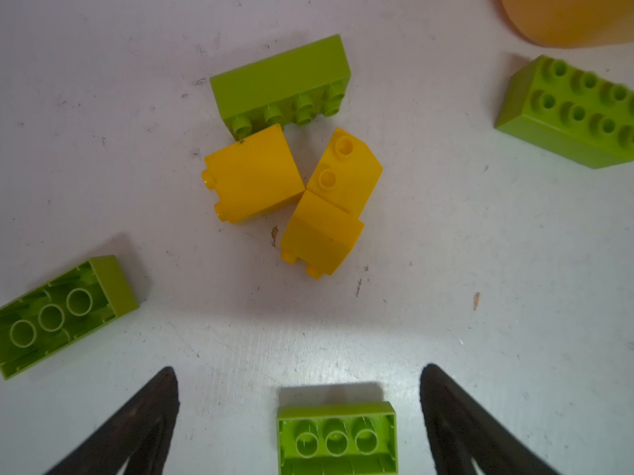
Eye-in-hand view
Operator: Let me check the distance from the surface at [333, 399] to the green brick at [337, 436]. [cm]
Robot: About 1.7 cm
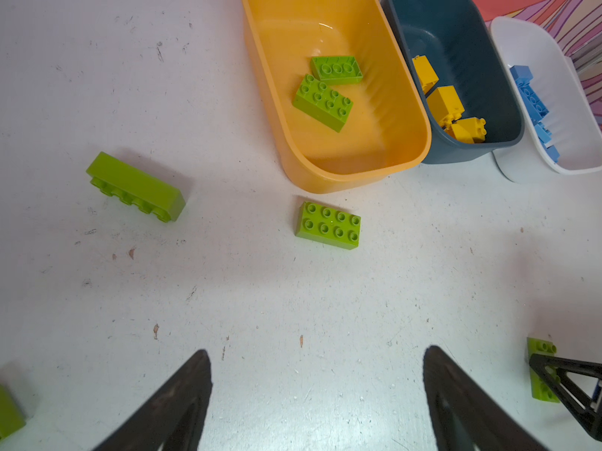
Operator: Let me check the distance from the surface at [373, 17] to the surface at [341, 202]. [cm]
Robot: About 21.2 cm
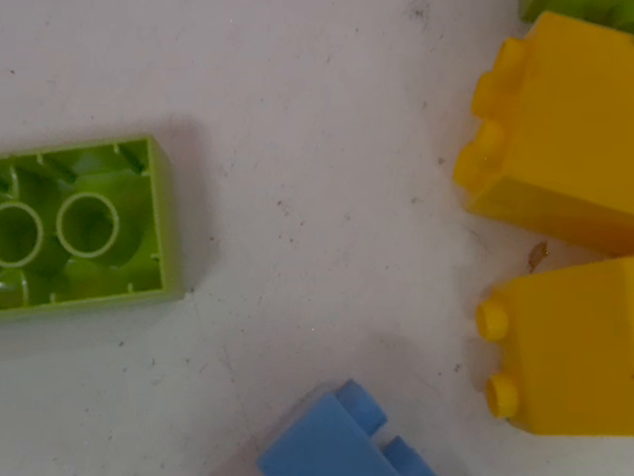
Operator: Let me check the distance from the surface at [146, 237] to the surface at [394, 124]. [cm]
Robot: About 6.5 cm
